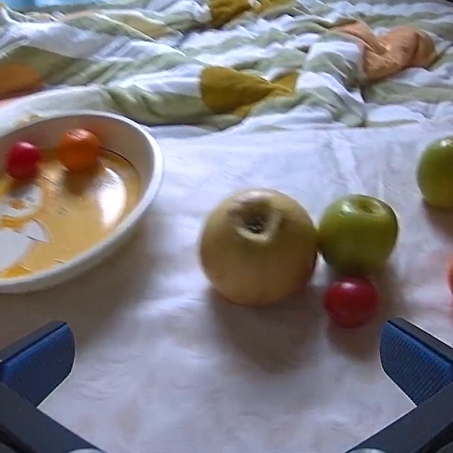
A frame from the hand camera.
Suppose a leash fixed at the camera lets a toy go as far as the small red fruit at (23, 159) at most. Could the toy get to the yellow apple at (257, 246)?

yes

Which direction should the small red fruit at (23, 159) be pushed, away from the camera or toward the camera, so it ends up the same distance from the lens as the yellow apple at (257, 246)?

toward the camera

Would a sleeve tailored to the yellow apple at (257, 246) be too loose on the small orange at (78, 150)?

yes

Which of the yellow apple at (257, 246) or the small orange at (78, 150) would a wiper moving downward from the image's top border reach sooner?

the small orange

